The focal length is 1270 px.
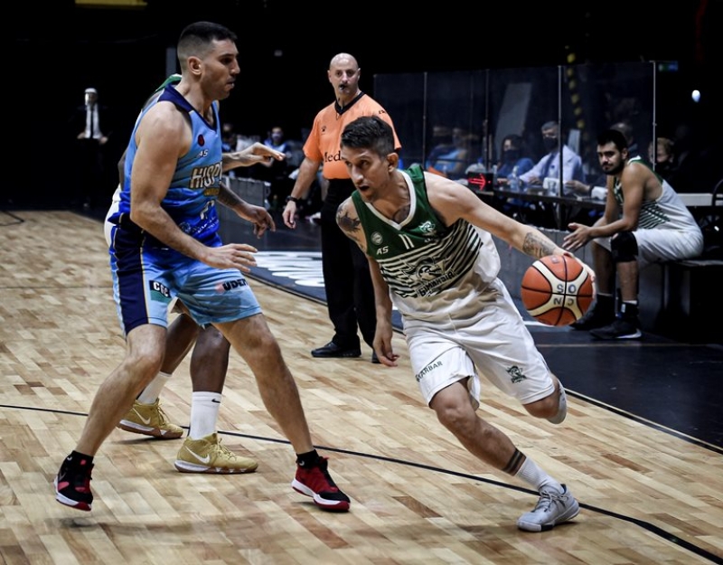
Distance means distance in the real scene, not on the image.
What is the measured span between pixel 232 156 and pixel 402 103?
7736mm

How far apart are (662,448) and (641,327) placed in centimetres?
335

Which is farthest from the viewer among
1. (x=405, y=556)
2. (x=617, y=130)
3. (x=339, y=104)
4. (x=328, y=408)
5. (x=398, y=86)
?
(x=398, y=86)

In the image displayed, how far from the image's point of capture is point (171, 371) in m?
5.43

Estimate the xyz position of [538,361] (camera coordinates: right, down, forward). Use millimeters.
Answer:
(614, 273, 4398)

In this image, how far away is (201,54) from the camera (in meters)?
4.57

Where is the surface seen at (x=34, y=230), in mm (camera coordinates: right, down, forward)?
(-4154, -666, 16094)

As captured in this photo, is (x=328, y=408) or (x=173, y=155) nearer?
(x=173, y=155)

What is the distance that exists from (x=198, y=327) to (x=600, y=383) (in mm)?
2617

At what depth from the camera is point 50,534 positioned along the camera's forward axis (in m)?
4.18

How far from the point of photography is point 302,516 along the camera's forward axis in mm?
4449

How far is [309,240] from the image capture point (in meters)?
14.7

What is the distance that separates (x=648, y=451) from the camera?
5.46 metres

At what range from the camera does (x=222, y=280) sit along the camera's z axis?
4.65 meters

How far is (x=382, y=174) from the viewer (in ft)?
14.1

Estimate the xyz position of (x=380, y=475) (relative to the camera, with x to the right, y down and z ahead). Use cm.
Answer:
(7, 76, 500)

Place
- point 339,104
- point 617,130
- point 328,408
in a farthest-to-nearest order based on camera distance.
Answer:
point 617,130, point 339,104, point 328,408

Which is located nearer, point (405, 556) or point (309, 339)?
point (405, 556)

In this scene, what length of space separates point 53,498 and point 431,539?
1407mm

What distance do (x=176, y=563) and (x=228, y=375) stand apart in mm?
3167

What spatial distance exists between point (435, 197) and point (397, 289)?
1.27 feet

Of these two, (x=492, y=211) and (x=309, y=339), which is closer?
(x=492, y=211)

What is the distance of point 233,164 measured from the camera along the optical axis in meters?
5.32
